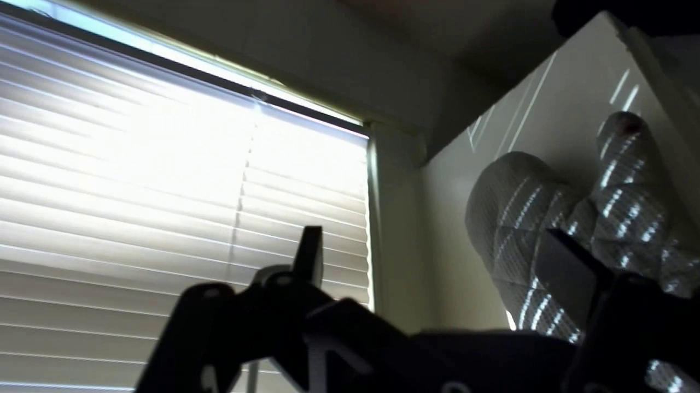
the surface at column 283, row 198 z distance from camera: 521 millimetres
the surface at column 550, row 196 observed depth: 354 millimetres
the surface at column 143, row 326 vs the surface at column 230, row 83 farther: the surface at column 230, row 83
